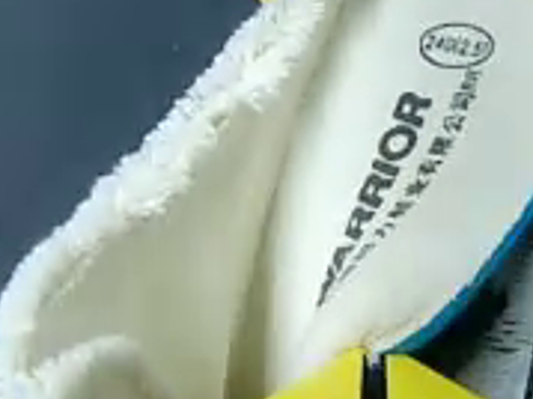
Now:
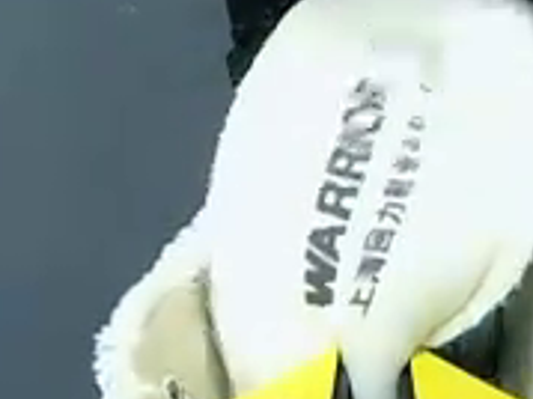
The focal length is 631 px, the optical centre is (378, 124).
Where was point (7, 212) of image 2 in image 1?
out of view
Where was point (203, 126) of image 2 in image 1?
[210, 24]
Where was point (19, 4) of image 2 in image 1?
out of view
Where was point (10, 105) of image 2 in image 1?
out of view
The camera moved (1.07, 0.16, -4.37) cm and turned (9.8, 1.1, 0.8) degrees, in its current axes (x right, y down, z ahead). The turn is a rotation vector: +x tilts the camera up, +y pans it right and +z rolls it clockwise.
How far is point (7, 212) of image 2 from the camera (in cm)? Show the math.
In image 1: out of view, so can't triangulate
Depth by eye ~ 25.7 cm
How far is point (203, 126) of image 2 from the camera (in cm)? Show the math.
In image 1: (210, 24)
Lens distortion: small
With the camera's turn undone = (210, 24) rotated by (-9.8, -1.1, -0.8) degrees = (198, 135)
Disparity in y = 135 - 126 = 9 px, too small to triangulate
Depth by eye ~ 23.7 cm
